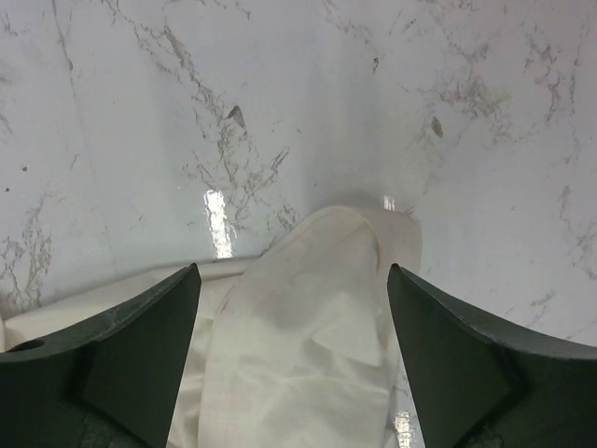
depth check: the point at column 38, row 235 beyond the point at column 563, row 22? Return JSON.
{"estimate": true}
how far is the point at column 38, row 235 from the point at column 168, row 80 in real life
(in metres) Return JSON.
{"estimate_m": 0.156}
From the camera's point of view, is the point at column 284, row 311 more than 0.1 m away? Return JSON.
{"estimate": true}
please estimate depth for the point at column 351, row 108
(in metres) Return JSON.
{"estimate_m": 0.233}
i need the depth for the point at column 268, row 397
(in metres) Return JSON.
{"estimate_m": 0.280}
